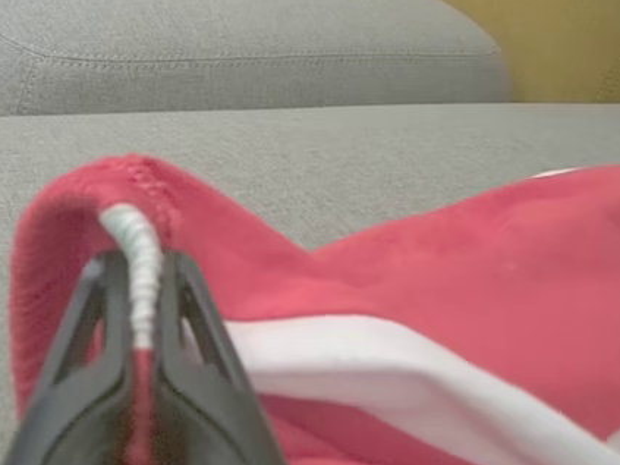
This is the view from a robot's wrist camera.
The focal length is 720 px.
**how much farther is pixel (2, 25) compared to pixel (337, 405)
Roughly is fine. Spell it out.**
Three hundred ninety-eight millimetres.

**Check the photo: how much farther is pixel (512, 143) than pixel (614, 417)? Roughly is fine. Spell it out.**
Two hundred seventy-five millimetres.

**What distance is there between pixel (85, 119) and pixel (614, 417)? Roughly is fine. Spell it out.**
Two hundred sixty-nine millimetres.

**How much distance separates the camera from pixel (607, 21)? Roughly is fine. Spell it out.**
Seven hundred seventy-five millimetres.

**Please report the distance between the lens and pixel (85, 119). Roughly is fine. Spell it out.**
Three hundred forty-three millimetres.

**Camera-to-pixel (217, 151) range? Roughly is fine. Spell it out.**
Three hundred thirty millimetres.

